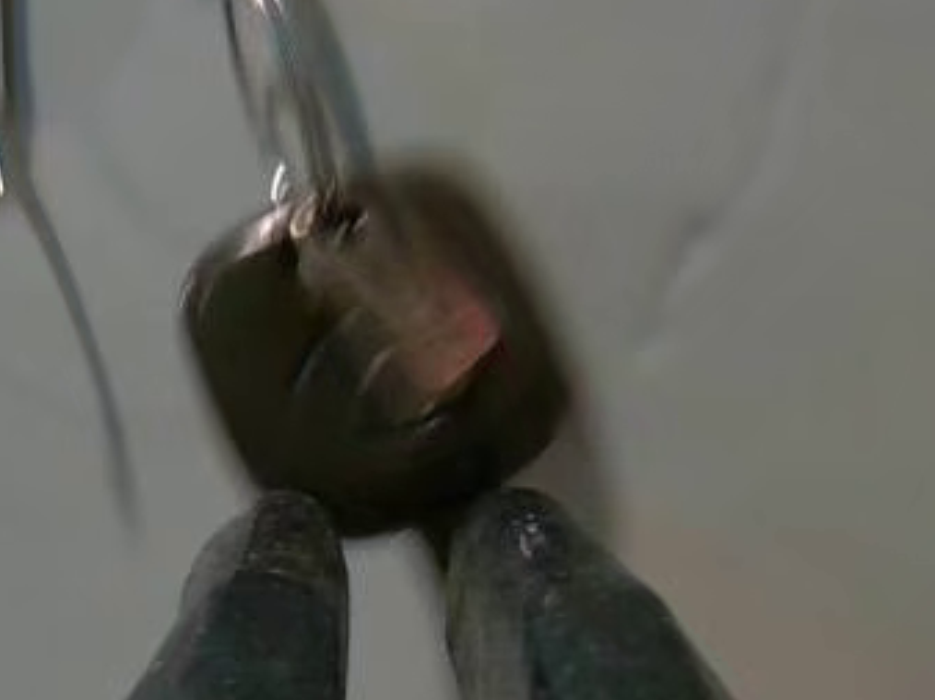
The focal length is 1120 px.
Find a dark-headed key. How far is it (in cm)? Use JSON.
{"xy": [374, 358], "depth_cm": 11.3}
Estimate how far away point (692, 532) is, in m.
0.098
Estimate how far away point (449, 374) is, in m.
0.112
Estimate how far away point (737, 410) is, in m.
0.092
